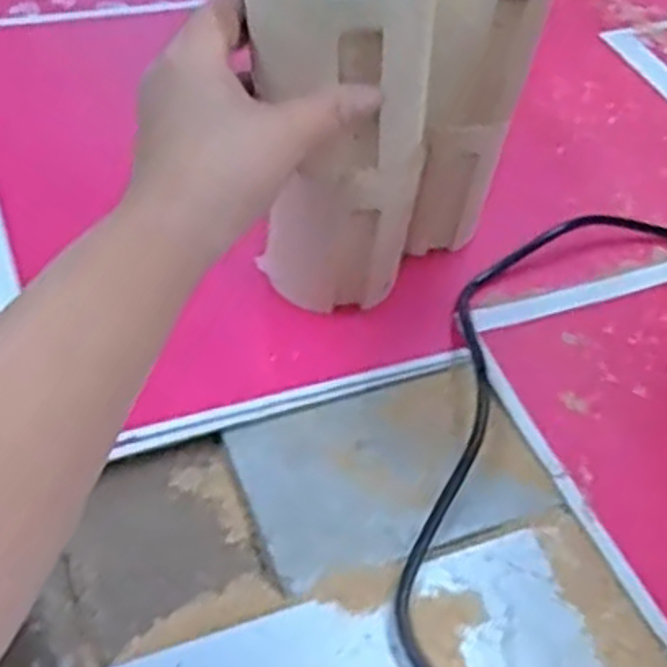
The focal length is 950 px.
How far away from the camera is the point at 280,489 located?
47.9 cm

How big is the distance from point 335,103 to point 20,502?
194mm

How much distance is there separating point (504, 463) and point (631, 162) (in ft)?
0.98

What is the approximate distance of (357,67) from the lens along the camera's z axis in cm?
38.2

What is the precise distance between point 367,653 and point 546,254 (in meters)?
0.29

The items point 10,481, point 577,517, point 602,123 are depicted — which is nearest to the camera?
point 10,481

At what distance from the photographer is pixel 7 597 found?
289 millimetres

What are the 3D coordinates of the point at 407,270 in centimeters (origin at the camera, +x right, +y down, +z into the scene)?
(4.5, -3.8, 57.8)

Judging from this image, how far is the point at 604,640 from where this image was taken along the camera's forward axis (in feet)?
1.46

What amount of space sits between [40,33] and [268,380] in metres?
0.41

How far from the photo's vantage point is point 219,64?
362mm

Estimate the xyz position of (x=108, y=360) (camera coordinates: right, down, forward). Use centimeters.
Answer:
(-7.5, 0.9, 32.0)

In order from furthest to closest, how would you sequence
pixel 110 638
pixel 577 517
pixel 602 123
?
pixel 602 123 > pixel 577 517 > pixel 110 638

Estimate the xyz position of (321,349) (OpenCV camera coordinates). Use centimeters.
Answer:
(-0.7, 0.9, 54.4)

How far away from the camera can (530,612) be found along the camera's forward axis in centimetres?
45.1

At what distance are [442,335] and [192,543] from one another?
19.0 cm

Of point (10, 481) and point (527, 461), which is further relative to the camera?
point (527, 461)

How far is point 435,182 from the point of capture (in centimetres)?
54.8

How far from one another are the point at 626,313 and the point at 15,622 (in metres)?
0.41

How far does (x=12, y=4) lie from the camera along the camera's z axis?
76.5cm

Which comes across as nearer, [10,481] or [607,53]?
[10,481]

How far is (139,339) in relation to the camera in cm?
33.1

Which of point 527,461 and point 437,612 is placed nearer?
point 437,612
